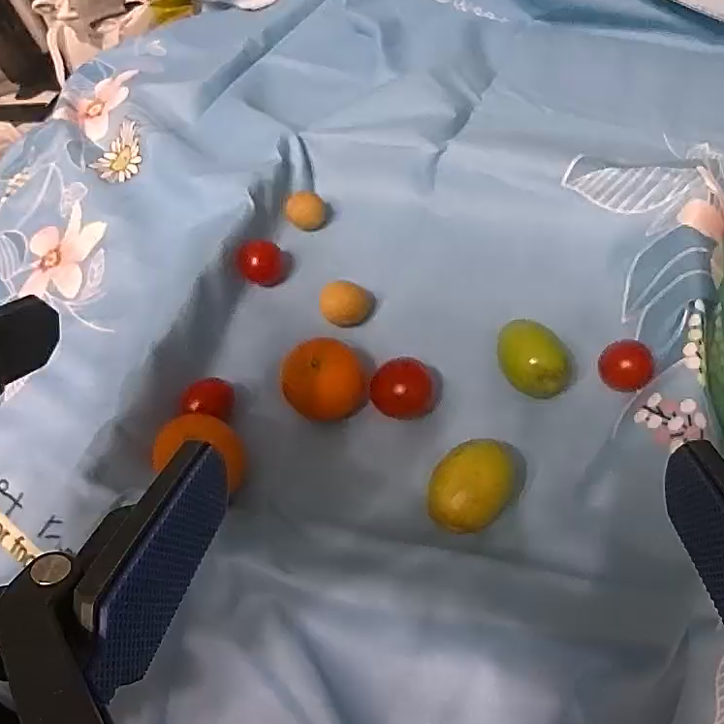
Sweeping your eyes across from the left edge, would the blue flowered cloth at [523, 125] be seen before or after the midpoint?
after
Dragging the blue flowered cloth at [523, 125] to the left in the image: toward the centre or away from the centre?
toward the centre
